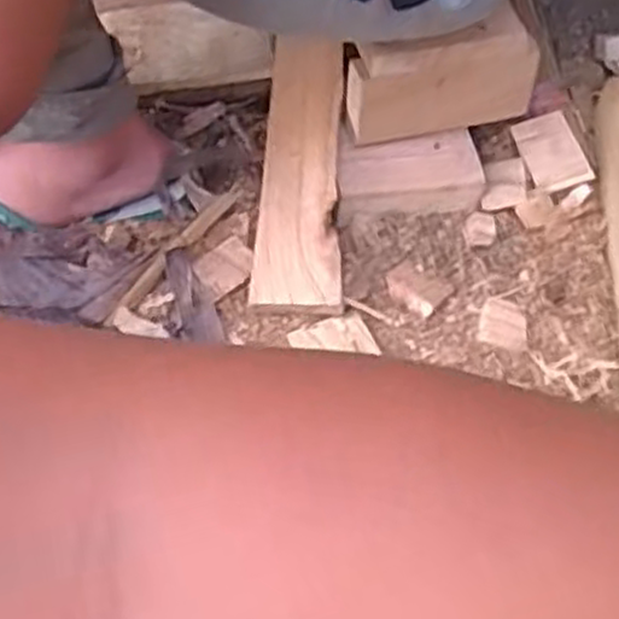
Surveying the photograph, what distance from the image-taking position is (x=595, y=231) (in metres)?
0.743

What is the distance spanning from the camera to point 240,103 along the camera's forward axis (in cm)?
78.8

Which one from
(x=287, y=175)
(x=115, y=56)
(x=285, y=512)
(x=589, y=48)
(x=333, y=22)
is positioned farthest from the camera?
(x=589, y=48)

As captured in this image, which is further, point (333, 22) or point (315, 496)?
point (333, 22)

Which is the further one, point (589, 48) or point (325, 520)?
point (589, 48)

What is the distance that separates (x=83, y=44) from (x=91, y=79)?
27 millimetres

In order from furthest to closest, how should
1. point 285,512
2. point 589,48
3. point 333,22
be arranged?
point 589,48, point 333,22, point 285,512

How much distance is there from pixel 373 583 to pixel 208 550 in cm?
3.6

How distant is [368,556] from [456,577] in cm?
2.0

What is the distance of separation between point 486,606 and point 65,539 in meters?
0.091

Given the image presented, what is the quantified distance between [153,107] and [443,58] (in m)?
0.275

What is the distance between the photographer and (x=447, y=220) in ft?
2.487

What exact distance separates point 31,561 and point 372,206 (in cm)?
59.4

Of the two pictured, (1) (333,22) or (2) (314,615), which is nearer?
(2) (314,615)

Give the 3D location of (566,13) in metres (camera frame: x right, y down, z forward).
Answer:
(0.270, -0.311, 0.886)

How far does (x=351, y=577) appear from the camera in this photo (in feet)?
0.624

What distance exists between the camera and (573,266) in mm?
716

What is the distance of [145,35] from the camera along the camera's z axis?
2.521 ft

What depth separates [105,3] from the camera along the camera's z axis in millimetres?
799

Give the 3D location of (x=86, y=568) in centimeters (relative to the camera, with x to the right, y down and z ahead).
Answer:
(-4.3, 5.0, 17.5)

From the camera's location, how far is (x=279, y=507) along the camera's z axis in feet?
0.621

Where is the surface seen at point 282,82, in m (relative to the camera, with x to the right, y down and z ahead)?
(-0.024, -0.204, 0.759)

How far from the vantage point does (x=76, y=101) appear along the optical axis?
599 mm
